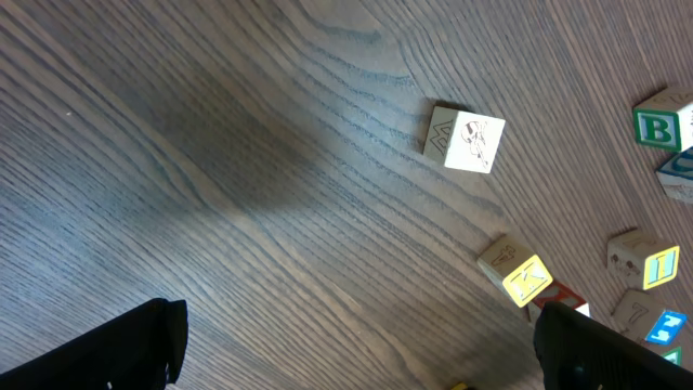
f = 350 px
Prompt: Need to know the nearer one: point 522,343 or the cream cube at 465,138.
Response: the cream cube at 465,138

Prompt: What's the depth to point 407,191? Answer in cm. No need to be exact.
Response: about 22 cm

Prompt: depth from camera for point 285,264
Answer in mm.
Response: about 221 mm

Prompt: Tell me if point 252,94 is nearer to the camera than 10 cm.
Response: no

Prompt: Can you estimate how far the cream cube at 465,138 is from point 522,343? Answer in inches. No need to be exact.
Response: about 8 in

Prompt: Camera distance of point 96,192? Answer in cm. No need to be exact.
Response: about 18 cm

